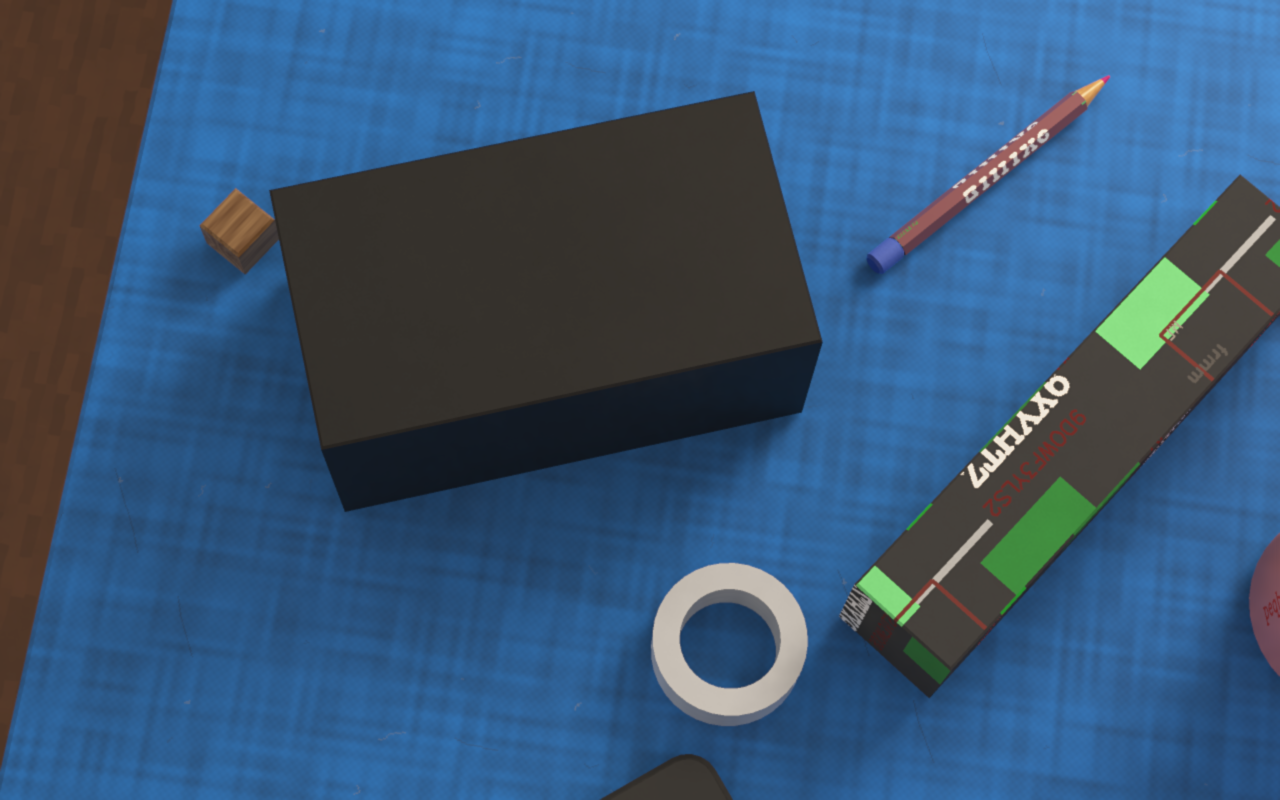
distance camera the box at (1073, 443)
Give it in cm. Just the number.
72.2

How far are the pencil at (982, 177) and the point at (700, 213) from each other, in cm? Just the number.
12.6

Looking at this photo, what's the depth of the point at (857, 613), in cm? Just the number.
73.0

